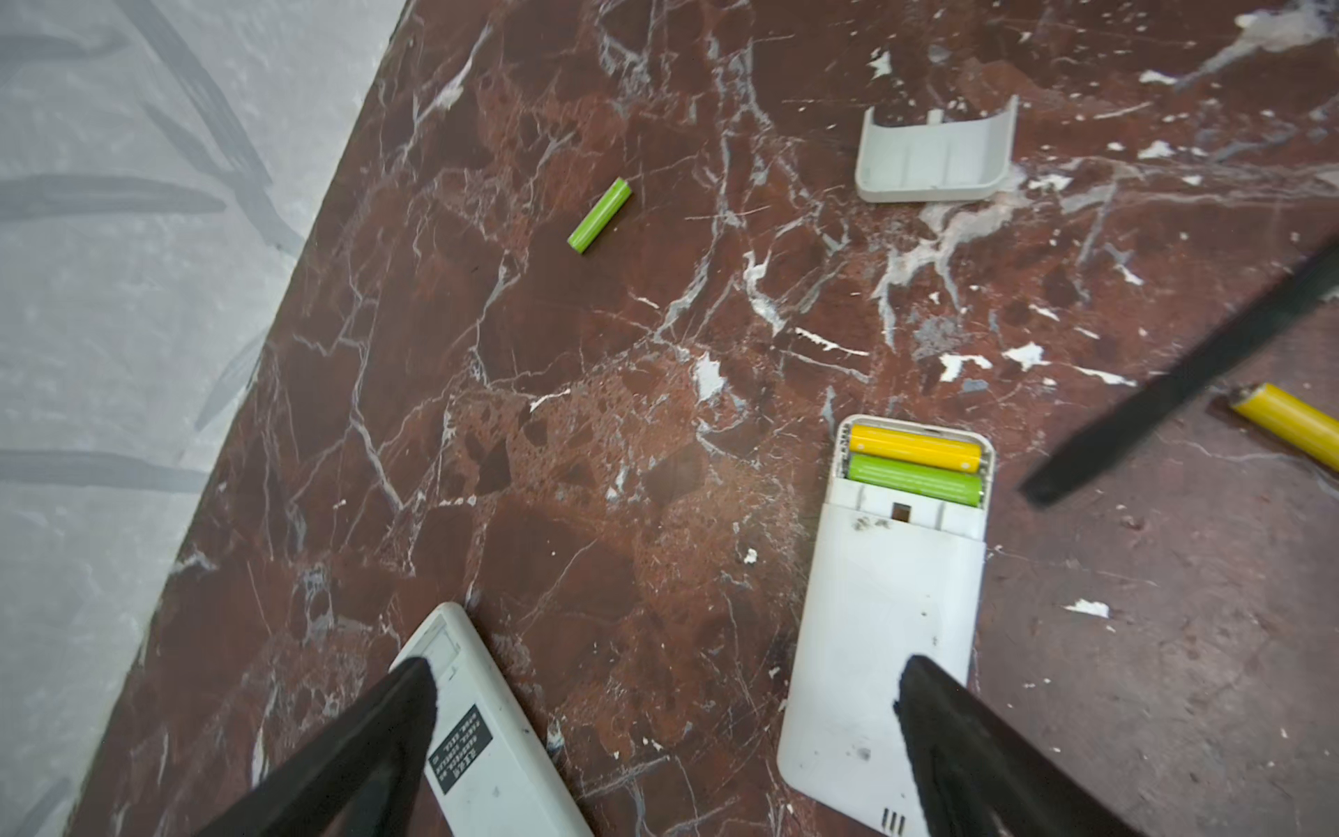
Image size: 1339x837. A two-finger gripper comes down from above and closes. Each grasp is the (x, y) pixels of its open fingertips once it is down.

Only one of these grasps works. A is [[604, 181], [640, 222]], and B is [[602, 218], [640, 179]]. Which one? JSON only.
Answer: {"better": "A", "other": "finger_hits_object"}

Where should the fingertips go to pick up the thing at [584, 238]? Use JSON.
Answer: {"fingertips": [[589, 206], [619, 236]]}

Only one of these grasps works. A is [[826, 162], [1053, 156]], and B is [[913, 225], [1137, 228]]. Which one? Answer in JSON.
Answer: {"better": "A", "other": "slips"}

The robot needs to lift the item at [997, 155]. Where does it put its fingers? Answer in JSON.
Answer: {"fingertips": [[821, 170], [1057, 165]]}

